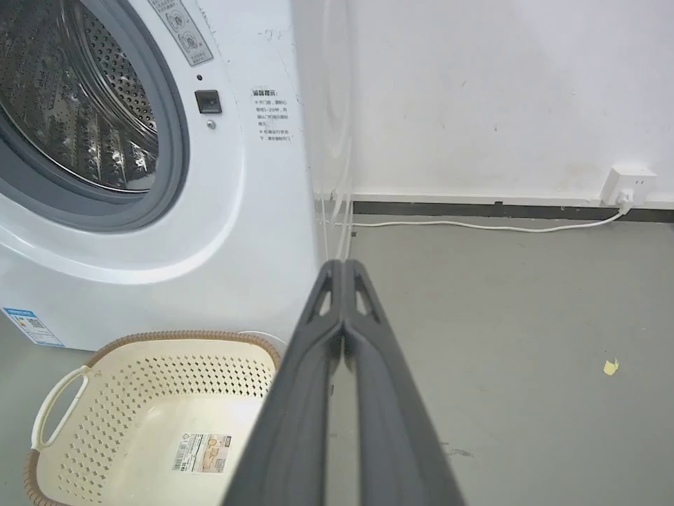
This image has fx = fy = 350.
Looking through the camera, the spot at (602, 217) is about 904 millimetres away.
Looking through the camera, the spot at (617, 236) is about 876 millimetres away.
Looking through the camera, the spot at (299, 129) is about 318 millimetres away.
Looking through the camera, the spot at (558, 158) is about 835 millimetres away.
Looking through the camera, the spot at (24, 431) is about 567 millimetres away.
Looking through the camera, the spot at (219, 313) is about 510 millimetres away.
